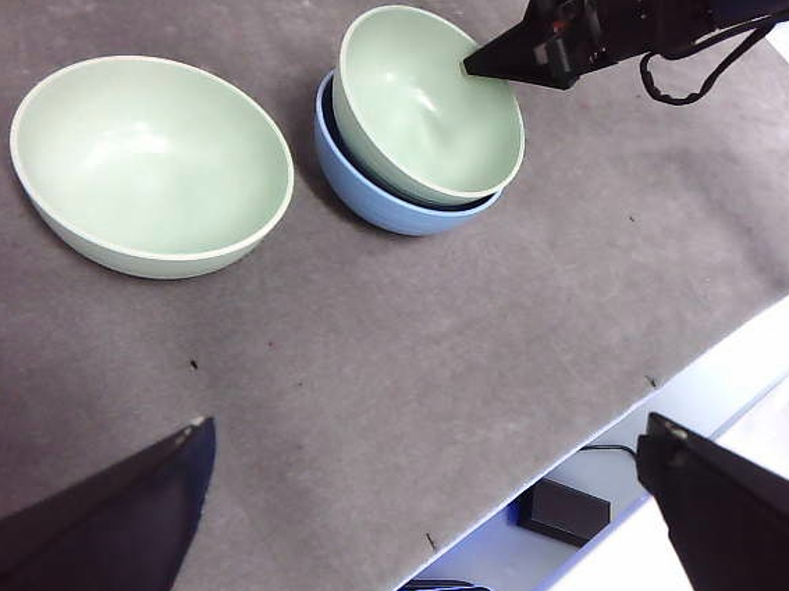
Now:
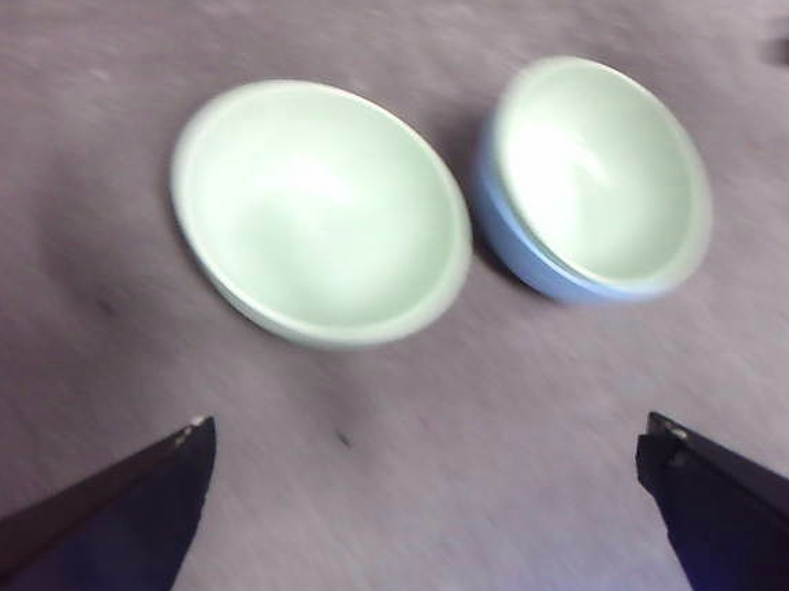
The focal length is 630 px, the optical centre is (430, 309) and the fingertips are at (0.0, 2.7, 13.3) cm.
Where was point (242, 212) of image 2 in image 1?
[84, 173]
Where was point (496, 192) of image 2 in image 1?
[335, 141]
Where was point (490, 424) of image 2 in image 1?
[340, 346]
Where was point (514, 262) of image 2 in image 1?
[358, 204]
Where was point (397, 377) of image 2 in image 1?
[245, 310]
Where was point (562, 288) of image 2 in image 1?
[406, 219]
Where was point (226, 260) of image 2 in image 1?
[71, 214]
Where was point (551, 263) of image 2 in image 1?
[395, 198]
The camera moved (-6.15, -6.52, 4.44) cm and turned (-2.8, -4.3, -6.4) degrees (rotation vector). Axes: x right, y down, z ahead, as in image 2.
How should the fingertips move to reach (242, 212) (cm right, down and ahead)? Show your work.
In image 1: (84, 173)
Lens distortion: small
Without the rotation = (84, 173) rotated by (2.8, 4.3, 6.4) degrees = (157, 112)
Shift in y = 112 - 212 = -100 px
Pixels from centre = 112 - 309 = -197 px
Depth = (focal length × move down - pixels from centre × move ahead) / shift = (630 × (-6.52) - (-197) × 4.44) / (-100) = (-4107.6 - (-874.68)) / (-100) = -3232.92 / (-100) = 32.3 cm
Right of the camera = (x - centre x) × depth / focal length = (242 - 430) × 32.3 / 630 = -9.6 cm
Down from the camera = (y - centre y) × depth / focal length = (212 - 309) × 32.3 / 630 = -5.0 cm
Offset = (right, down, depth) - fingertips = (-9.6, -5.0, 32.3) - (0.0, 2.7, 13.3) = (-9.6, -7.7, 19.0) cm
Between the fingers? no
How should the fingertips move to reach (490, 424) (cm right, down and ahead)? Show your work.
In image 1: (340, 346)
Lens distortion: small
Without the rotation = (340, 346) rotated by (2.8, 4.3, 6.4) degrees = (386, 308)
Shift in y = 308 - 424 = -116 px
Pixels from centre = 308 - 309 = -1 px
Depth = (focal length × move down - pixels from centre × move ahead) / shift = (630 × (-6.52) - (-1) × 4.44) / (-116) = (-4107.6 - (-4.44)) / (-116) = -4103.16 / (-116) = 35.4 cm
Right of the camera = (x - centre x) × depth / focal length = (490 - 430) × 35.4 / 630 = 3.4 cm
Down from the camera = (y - centre y) × depth / focal length = (424 - 309) × 35.4 / 630 = 6.5 cm
Offset = (right, down, depth) - fingertips = (3.4, 6.5, 35.4) - (0.0, 2.7, 13.3) = (3.4, 3.8, 22.1) cm
Between the fingers? no
